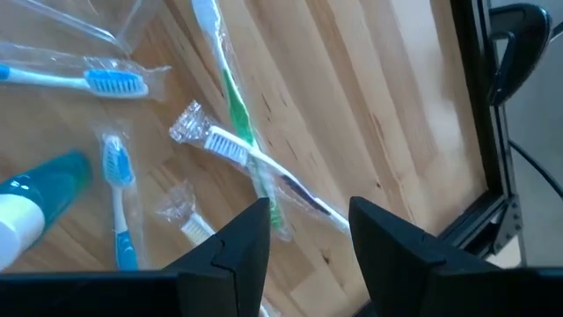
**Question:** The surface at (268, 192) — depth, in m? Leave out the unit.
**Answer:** 0.224

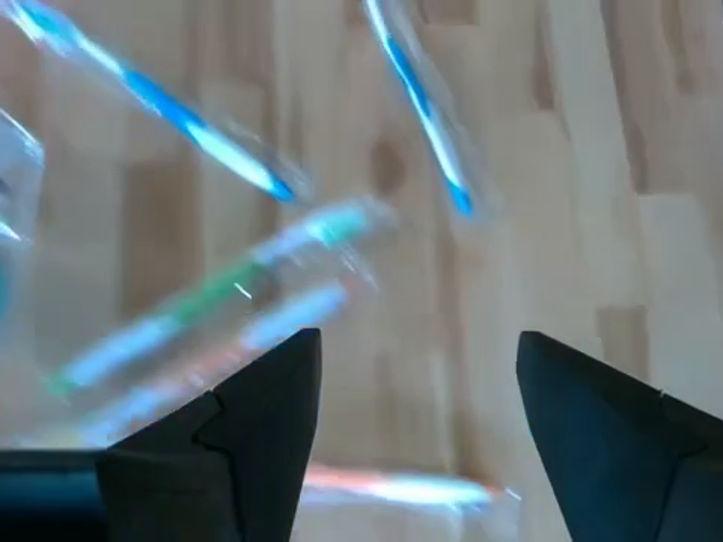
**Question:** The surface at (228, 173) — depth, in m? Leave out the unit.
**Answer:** 0.282

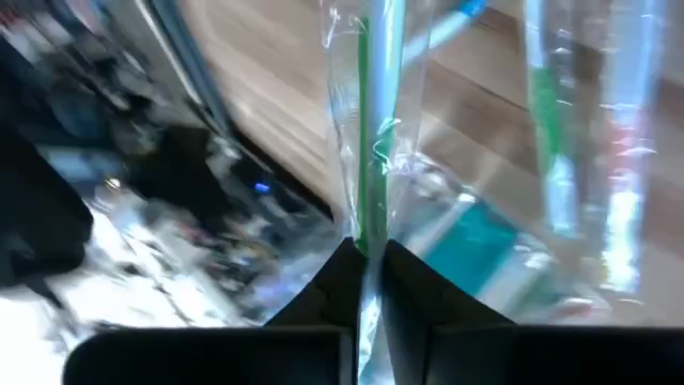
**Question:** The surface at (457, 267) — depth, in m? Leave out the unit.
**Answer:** 0.264

